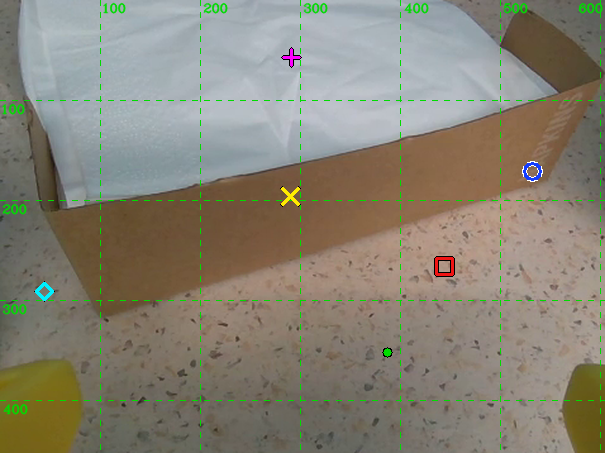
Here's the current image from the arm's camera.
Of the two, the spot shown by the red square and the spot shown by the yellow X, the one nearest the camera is the spot shown by the yellow X.
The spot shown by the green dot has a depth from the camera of 17.5 centimetres.
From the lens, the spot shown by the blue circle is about 21.6 centimetres away.
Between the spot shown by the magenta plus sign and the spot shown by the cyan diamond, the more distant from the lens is the spot shown by the magenta plus sign.
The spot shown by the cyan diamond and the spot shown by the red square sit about 15.4 centimetres from each other.
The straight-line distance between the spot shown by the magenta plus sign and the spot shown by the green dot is 13.3 centimetres.
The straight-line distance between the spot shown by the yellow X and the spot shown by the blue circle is 11.9 centimetres.
